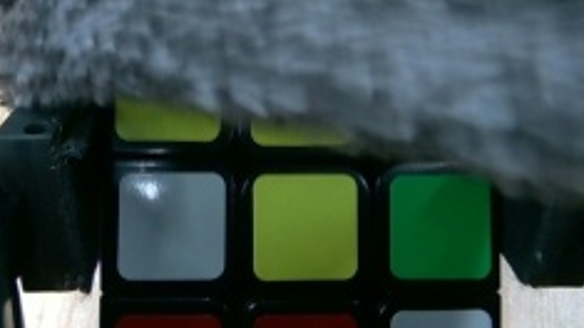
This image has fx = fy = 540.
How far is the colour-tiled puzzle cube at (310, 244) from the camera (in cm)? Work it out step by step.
Physical size: about 6.0 cm
Edges: (103, 244), (498, 244)
Size in the image = 498 - 103 = 395 px
Distance from the camera = focal length * physical size / size in the image = 540 * 6.0 / 395 = 8.2 cm
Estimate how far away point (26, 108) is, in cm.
8.0
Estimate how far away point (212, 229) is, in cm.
8.2
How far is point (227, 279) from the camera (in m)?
0.082
